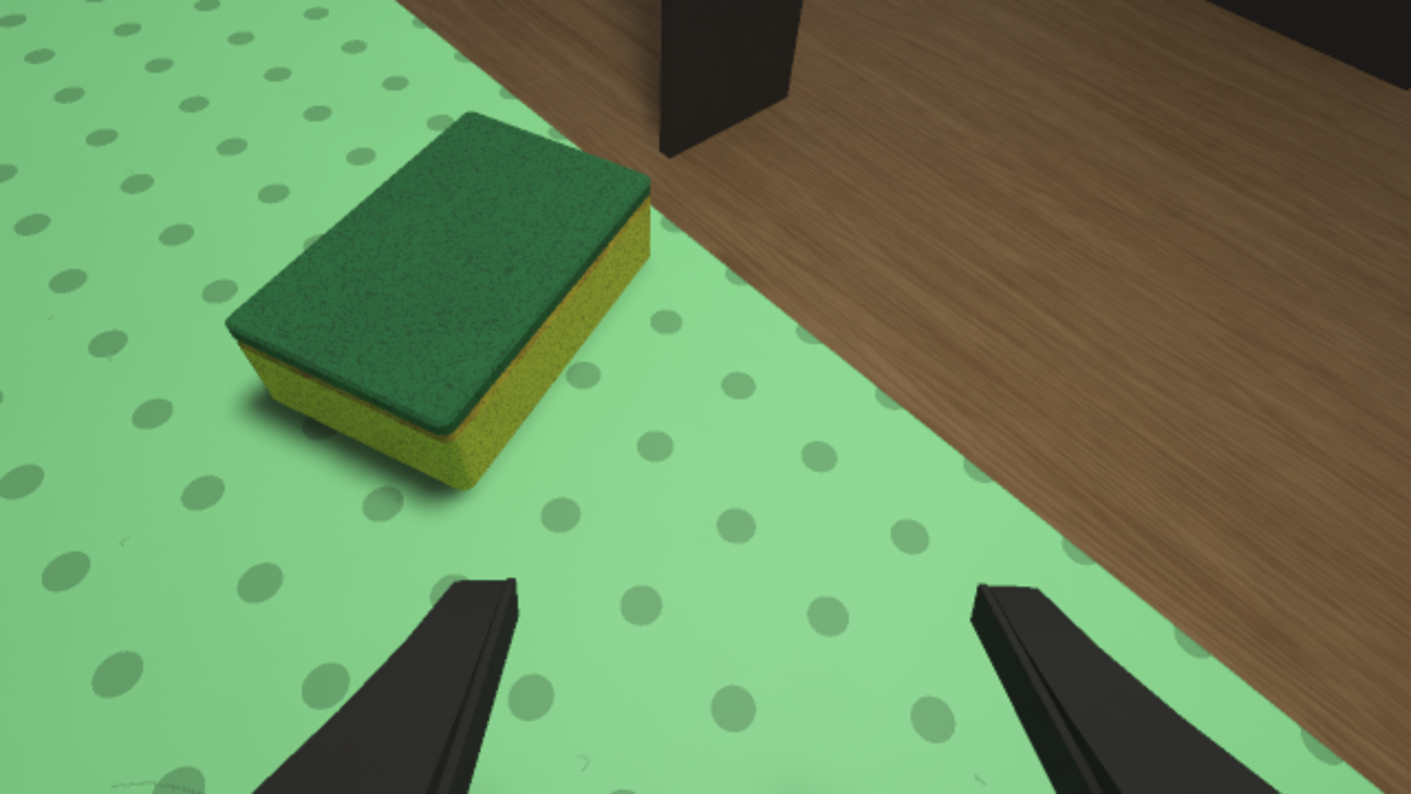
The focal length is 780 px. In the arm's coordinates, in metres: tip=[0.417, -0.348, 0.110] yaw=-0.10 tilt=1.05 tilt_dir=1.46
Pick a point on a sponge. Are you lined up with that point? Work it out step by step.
Sponge: at (450, 296)
Going straight down, the gripper lands at: (706, 747)
Offset right in the picture ≈ -0.068 m
Offset up in the picture ≈ 0.102 m
Picture right, in the arm's axes = (cos(yaw), sin(yaw)) = (cos(-0.10), sin(-0.10)) = (0.995, -0.100)
Picture up, in the arm's axes = (-sin(yaw), cos(yaw)) = (0.100, 0.995)
Move = offset right * picture right + offset up * picture up = -0.068 * (0.995, -0.100) + 0.102 * (0.100, 0.995) = (-0.057, 0.108) m
New position = tip + move = (0.417, -0.348) + (-0.057, 0.108) = (0.360, -0.240) m
Length of the move = sqrt((-0.057)^2 + 0.108^2) = 0.122 m
Lined up (within 0.02 m)? 0.122 >= 0.02, so no
